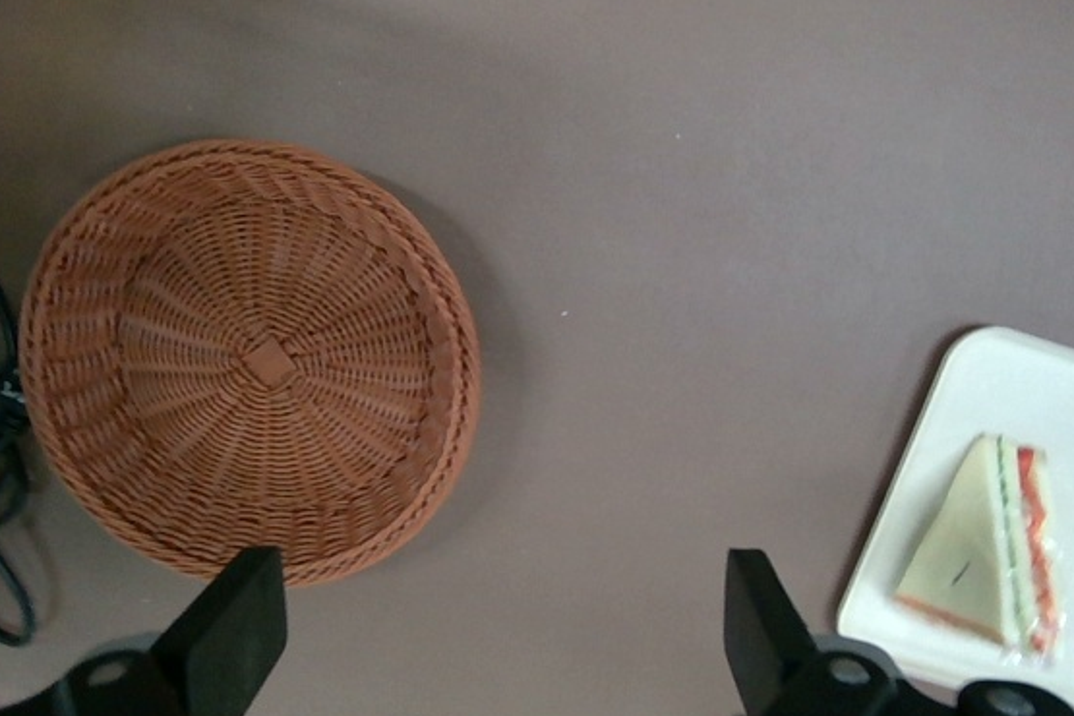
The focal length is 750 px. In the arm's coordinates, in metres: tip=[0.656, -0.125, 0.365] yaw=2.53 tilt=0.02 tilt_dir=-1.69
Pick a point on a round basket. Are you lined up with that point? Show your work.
Round basket: pixel (248, 353)
Spot straight below the gripper: (550, 317)
Error right in the image ≈ -0.206 m
Error up in the image ≈ -0.020 m
Image right, in the arm's axes = (cos(yaw), sin(yaw)) = (cos(2.53), sin(2.53)) = (-0.819, 0.574)
Image up, in the arm's axes = (-sin(yaw), cos(yaw)) = (-0.574, -0.819)
Move = error right · image right + error up · image up = -0.206 · (-0.819, 0.574) + (-0.020) · (-0.574, -0.819) = (0.180, -0.102) m
New position = tip + move = (0.656, -0.125) + (0.180, -0.102) = (0.836, -0.227) m
Length of the move = √(0.180² + (-0.102)²) = 0.207 m
Lined up (within 0.02 m)? 0.207 ≥ 0.02, so no
